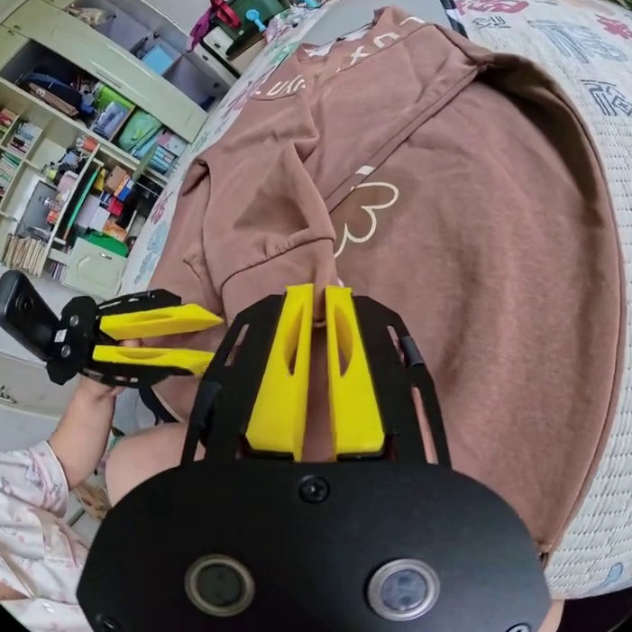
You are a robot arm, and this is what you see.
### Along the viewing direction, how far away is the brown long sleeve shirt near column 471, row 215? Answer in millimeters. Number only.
224

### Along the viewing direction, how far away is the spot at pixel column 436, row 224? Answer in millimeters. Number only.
249

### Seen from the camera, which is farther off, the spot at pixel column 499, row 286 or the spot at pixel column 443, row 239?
spot at pixel column 443, row 239

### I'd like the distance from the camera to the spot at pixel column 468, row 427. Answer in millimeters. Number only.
189

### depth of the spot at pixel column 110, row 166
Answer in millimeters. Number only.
2579

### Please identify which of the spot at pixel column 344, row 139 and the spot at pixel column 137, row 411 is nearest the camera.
spot at pixel column 344, row 139

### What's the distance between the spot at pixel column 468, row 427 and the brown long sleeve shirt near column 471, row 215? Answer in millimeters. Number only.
209

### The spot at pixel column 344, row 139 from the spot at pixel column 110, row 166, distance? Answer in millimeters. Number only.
4213

